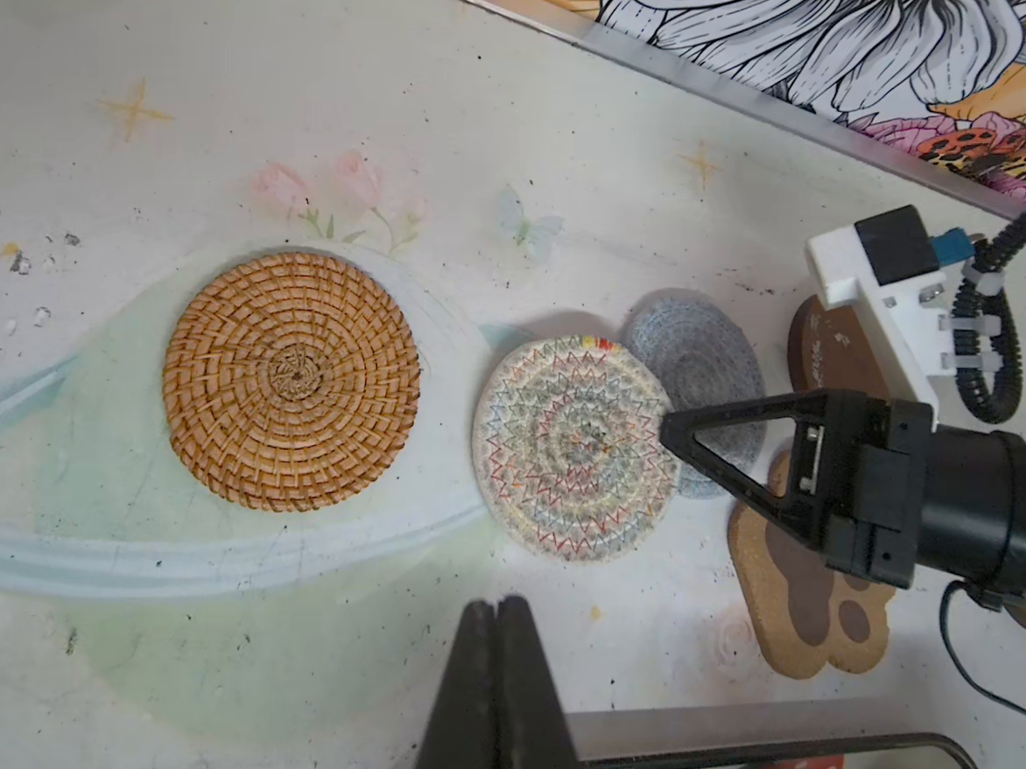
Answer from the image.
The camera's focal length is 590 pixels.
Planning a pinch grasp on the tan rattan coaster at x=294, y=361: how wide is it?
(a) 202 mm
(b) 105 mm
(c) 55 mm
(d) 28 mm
(b)
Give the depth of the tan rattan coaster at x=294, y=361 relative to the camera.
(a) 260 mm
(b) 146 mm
(a)
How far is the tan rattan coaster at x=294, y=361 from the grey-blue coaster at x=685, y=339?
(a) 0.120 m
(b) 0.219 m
(b)
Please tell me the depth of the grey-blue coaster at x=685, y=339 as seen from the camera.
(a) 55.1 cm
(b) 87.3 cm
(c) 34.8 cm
(c)
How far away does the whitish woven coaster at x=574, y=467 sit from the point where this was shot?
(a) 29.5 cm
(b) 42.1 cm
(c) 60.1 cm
(a)
